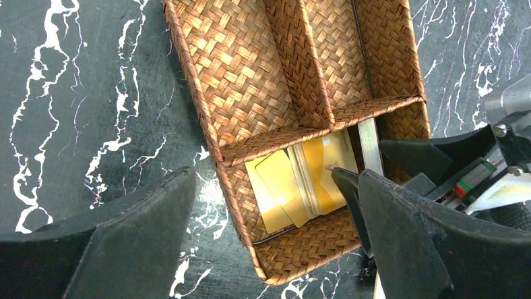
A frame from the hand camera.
Is the woven tray at 296,46 sitting left or right of the fingertips?
[A] left
[B] right
[B] right
What is the projected distance from the fingertips to the woven tray at 296,46 along the approach direction?
[A] 141 mm
[B] 292 mm
[A] 141 mm
